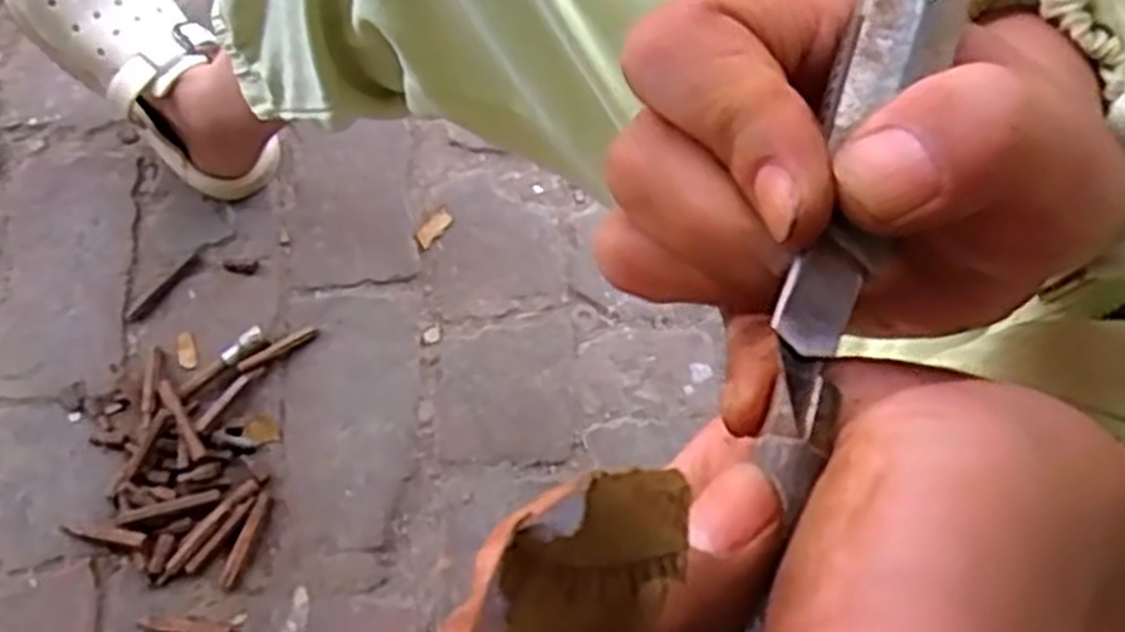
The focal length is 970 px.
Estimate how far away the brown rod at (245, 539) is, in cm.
75.1
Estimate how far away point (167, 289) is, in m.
0.828
